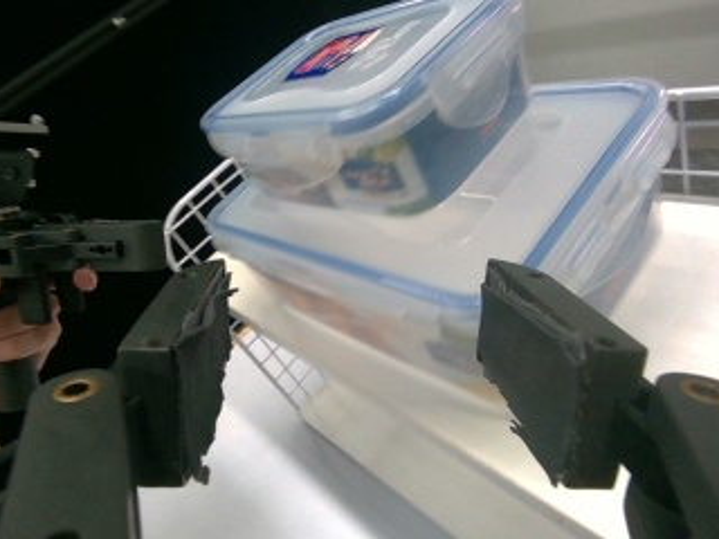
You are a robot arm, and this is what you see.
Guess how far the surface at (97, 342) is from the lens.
Somewhere near 103.8 centimeters.
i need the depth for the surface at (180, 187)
About 117.2 centimeters.
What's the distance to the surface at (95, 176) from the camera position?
It's roughly 103.8 centimeters from the lens.
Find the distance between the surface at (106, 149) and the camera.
The surface at (106, 149) sits about 104.2 centimeters away.
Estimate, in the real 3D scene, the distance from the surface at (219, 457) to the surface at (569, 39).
About 158.5 centimeters apart.
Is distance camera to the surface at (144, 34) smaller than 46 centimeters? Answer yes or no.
No.
